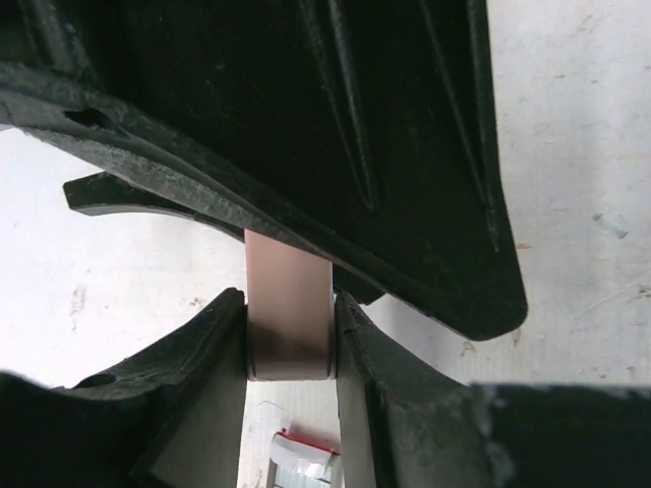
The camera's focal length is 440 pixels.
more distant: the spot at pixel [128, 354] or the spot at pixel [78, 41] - the spot at pixel [128, 354]
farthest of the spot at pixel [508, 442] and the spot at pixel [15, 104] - the spot at pixel [15, 104]
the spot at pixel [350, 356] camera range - 9.0 cm
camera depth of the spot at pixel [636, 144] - 20.2 cm
